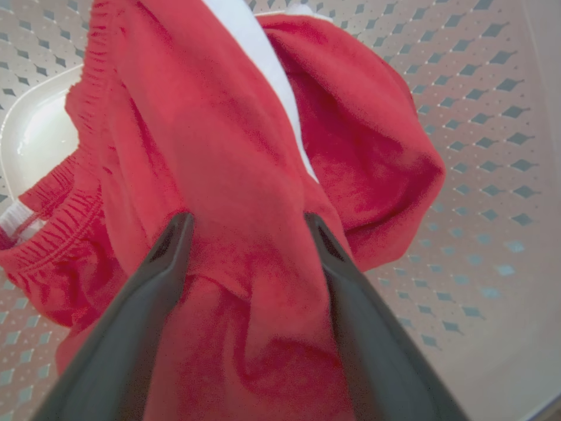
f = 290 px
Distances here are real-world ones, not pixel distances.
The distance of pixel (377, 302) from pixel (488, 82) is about 5.2 in.
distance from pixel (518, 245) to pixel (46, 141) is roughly 10.9 in
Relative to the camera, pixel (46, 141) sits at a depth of 6.9 in.
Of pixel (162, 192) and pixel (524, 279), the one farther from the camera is pixel (524, 279).
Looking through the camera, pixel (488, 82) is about 5.5 in away.
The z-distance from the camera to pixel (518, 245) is 5.6 in.
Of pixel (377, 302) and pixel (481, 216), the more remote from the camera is pixel (481, 216).
